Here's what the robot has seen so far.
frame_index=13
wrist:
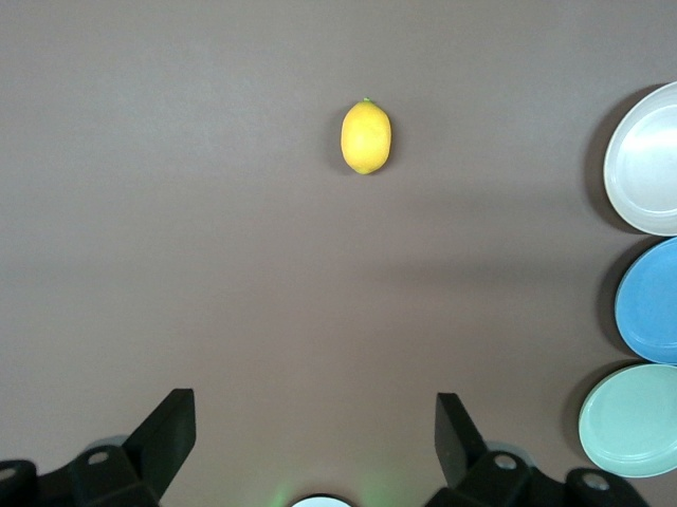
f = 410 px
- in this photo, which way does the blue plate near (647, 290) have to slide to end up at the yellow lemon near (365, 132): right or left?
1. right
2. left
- 2
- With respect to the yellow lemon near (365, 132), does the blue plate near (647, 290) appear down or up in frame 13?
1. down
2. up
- 1
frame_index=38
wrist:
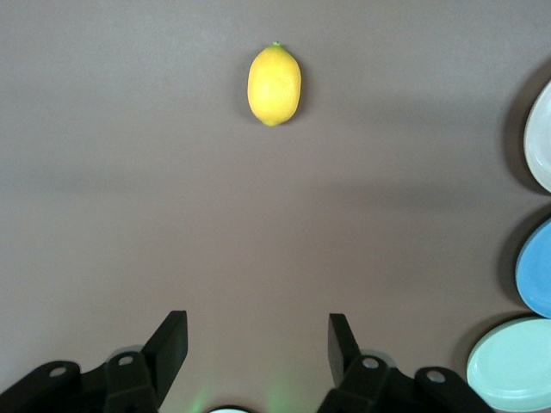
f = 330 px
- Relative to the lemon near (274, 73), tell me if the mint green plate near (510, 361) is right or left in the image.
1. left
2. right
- 2
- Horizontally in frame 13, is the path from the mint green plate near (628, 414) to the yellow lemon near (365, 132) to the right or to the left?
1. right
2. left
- 2
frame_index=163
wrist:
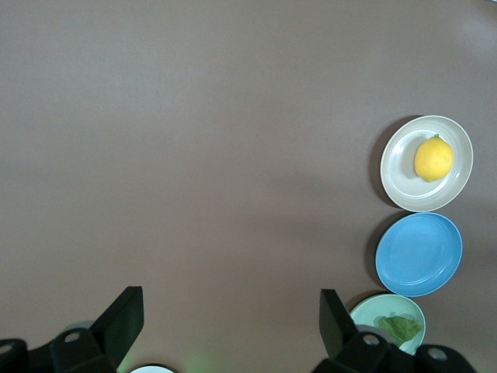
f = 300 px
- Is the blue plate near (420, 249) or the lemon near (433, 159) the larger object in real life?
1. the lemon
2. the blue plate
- 2
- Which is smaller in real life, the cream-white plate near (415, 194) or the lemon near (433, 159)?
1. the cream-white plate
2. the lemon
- 2
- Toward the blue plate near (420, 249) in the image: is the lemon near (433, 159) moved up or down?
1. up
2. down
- 2
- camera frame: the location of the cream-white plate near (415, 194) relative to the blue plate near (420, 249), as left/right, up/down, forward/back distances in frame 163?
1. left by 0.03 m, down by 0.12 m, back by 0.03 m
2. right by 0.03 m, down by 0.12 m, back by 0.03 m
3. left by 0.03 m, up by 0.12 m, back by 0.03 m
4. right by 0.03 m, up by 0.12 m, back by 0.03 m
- 3
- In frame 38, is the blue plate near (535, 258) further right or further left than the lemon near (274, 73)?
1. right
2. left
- 1
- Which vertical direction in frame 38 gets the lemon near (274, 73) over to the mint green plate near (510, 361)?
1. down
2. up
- 1
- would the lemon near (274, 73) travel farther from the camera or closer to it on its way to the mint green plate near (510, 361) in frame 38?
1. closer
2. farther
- 2
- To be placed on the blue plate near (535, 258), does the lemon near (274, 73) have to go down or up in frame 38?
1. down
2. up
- 1
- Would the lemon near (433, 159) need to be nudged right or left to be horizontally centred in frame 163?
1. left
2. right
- 1
